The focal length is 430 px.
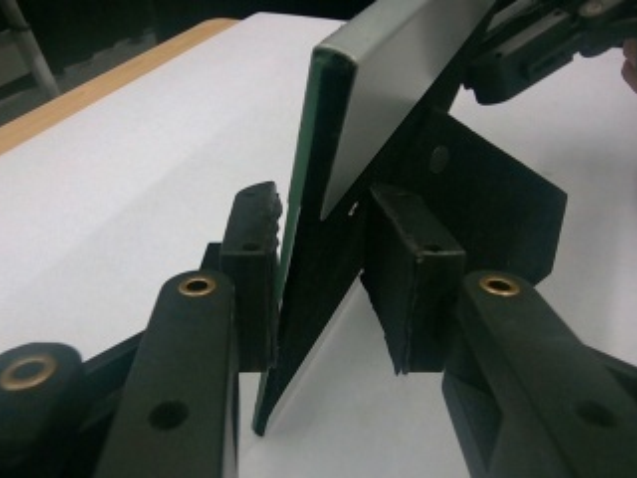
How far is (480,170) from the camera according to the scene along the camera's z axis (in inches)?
6.13

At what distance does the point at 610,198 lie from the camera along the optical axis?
26.4 centimetres

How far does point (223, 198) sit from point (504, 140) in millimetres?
202

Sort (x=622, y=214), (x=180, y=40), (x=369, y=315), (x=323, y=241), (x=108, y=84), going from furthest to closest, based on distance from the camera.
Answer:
(x=180, y=40) → (x=108, y=84) → (x=622, y=214) → (x=369, y=315) → (x=323, y=241)

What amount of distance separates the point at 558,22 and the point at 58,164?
1.059 feet

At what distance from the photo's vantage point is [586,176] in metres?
0.281

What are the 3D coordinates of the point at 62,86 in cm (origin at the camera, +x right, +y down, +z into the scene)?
(-103.0, -61.4, 166.3)

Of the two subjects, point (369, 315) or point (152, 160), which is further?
point (152, 160)

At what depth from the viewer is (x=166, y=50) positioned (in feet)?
1.590

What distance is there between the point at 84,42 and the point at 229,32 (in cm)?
154.4

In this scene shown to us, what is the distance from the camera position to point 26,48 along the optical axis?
4.916ft

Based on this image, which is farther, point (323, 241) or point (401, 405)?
point (401, 405)

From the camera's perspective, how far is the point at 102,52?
1763 millimetres

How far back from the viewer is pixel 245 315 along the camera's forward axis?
8.0 centimetres

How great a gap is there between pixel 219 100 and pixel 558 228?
0.960 ft

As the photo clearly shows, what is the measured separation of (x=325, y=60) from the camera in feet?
0.242

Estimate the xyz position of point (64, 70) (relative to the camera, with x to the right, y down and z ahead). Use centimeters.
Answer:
(-101.7, -67.5, 165.5)

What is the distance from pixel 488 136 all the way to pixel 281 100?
0.171m

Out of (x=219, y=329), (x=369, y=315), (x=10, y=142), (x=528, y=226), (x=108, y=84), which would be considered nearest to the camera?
(x=219, y=329)

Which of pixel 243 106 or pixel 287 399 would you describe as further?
pixel 243 106

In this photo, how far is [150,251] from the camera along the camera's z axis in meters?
0.242

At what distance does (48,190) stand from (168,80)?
0.596 ft

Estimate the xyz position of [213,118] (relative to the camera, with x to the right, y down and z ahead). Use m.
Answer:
(-0.087, -0.101, 0.355)
